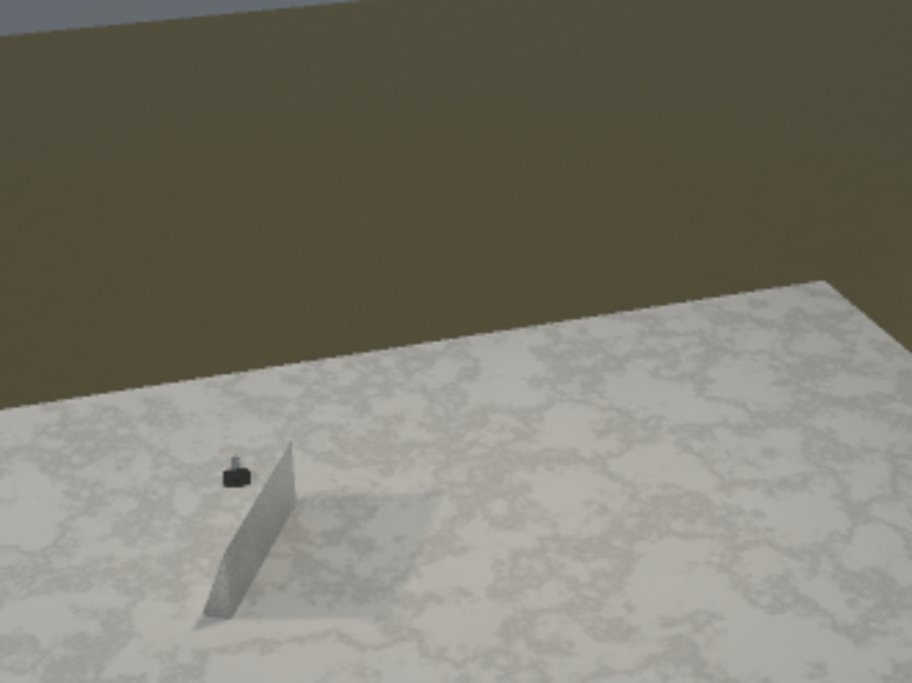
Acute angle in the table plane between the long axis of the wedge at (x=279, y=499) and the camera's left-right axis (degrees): 77
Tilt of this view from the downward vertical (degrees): 61
